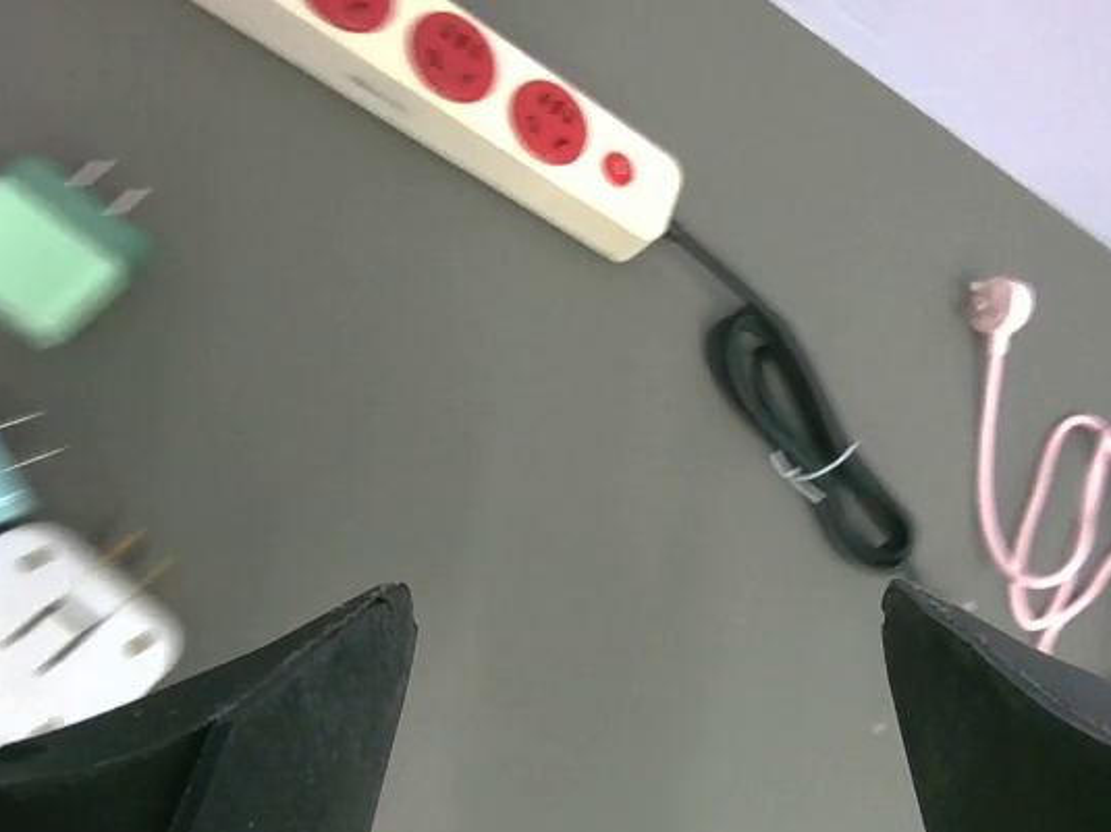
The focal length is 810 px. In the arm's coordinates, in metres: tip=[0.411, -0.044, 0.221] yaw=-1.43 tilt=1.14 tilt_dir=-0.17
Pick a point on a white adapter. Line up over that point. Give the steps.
White adapter: pixel (59, 613)
Where the gripper would land: (366, 622)
Offset right in the picture ~ -0.099 m
Offset up in the picture ~ 0.001 m
Picture right, in the arm's axes = (cos(yaw), sin(yaw)) = (cos(-1.43), sin(-1.43)) = (0.140, -0.990)
Picture up, in the arm's axes = (-sin(yaw), cos(yaw)) = (0.990, 0.140)
Move = offset right * picture right + offset up * picture up = -0.099 * (0.140, -0.990) + 0.001 * (0.990, 0.140) = (-0.013, 0.098) m
Goal = tip + move = (0.411, -0.044) + (-0.013, 0.098) = (0.398, 0.054) m
Length of the move = sqrt((-0.013)**2 + 0.098**2) = 0.099 m
Lined up already (within 0.02 m)? 0.099 >= 0.02, so no
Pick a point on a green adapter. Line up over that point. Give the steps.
Green adapter: pixel (46, 252)
Where the gripper would land: (366, 622)
Offset right in the picture ~ -0.112 m
Offset up in the picture ~ 0.112 m
Picture right, in the arm's axes = (cos(yaw), sin(yaw)) = (cos(-1.43), sin(-1.43)) = (0.140, -0.990)
Picture up, in the arm's axes = (-sin(yaw), cos(yaw)) = (0.990, 0.140)
Move = offset right * picture right + offset up * picture up = -0.112 * (0.140, -0.990) + 0.112 * (0.990, 0.140) = (0.095, 0.127) m
Goal = tip + move = (0.411, -0.044) + (0.095, 0.127) = (0.506, 0.083) m
Length of the move = sqrt(0.095**2 + 0.127**2) = 0.159 m
Lined up already (within 0.02 m)? 0.159 >= 0.02, so no
